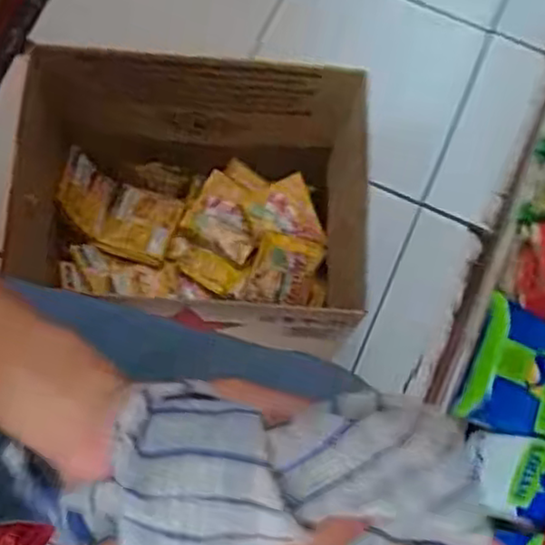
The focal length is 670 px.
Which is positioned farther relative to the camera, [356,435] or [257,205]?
[257,205]

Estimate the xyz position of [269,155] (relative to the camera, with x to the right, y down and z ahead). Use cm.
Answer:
(-0.6, -12.4, 78.4)

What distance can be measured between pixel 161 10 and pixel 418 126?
1.629 ft

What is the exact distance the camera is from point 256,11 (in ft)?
4.040

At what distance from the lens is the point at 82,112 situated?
2.433ft

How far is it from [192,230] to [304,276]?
142 mm

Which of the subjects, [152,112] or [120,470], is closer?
[120,470]

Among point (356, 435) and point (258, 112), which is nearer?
point (356, 435)

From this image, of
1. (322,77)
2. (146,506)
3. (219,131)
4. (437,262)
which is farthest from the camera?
(437,262)

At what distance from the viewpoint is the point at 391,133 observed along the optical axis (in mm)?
1308

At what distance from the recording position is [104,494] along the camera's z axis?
0.834ft

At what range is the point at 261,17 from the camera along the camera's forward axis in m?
1.235

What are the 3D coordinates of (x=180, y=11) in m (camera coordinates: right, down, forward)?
(-0.168, -0.445, 1.268)

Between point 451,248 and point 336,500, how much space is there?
0.761 meters

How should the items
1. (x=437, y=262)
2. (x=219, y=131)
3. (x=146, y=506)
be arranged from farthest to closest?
(x=437, y=262)
(x=219, y=131)
(x=146, y=506)

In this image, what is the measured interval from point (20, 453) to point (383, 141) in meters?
1.106

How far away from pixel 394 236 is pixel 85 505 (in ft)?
2.499

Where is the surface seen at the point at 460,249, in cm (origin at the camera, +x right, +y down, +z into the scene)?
(24.8, -2.3, 93.9)

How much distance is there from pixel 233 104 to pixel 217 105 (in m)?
0.017

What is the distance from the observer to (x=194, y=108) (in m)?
0.726

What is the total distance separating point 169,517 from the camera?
213 millimetres

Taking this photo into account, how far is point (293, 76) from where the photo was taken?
2.236 ft

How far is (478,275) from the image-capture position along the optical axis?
917 millimetres
